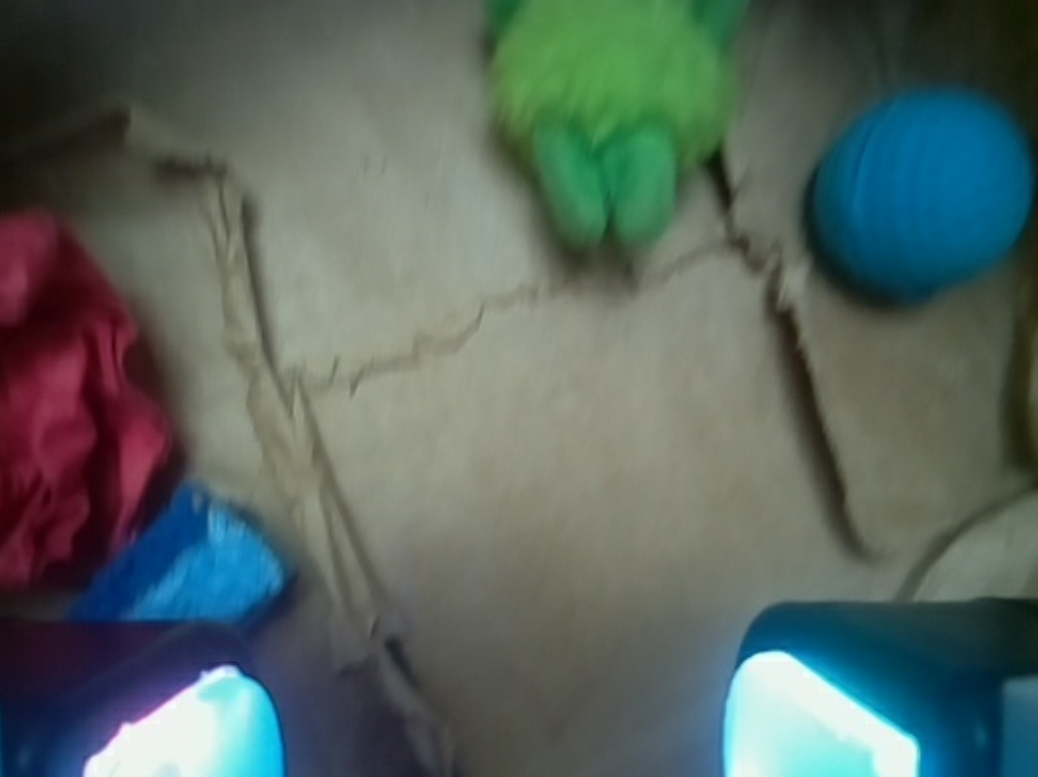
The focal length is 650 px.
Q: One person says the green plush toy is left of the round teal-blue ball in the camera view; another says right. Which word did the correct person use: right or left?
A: Left
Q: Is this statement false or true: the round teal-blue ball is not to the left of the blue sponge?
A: True
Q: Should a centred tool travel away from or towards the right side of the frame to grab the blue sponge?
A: Away from
